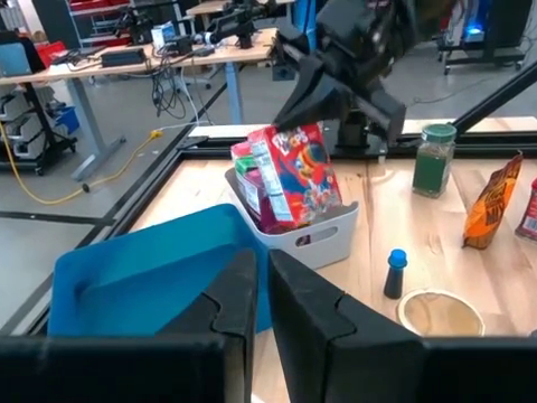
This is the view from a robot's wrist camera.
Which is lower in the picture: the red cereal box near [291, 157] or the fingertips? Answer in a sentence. In the picture, the fingertips appear lower than the red cereal box near [291, 157].
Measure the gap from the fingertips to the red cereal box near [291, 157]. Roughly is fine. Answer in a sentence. Measured at the fingertips, my distance to the red cereal box near [291, 157] is 33 cm.
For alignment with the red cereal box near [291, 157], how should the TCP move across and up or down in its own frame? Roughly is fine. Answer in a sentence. The sideways and vertical offset from the gripper's axis to the red cereal box near [291, 157] is 6 cm to the right and 4 cm down.
